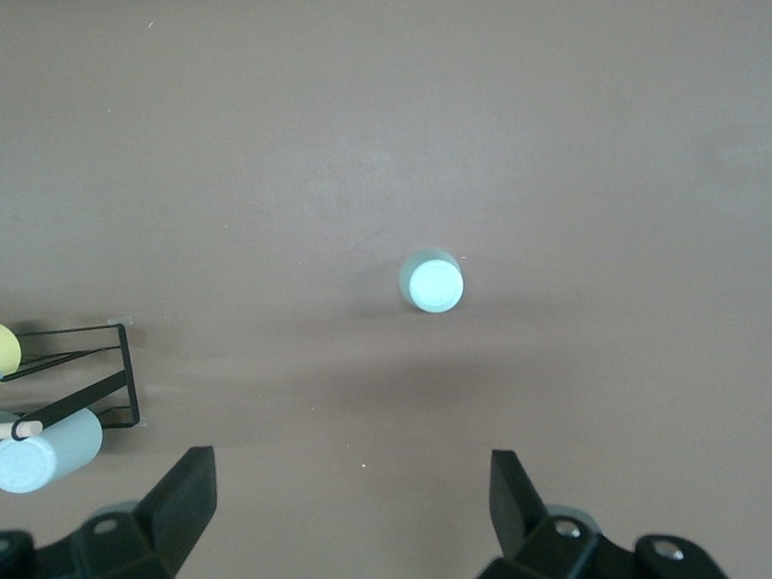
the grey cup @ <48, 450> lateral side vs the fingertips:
Left
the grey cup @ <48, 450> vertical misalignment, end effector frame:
Down by 4.8 in
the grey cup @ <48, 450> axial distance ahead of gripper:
10.4 in
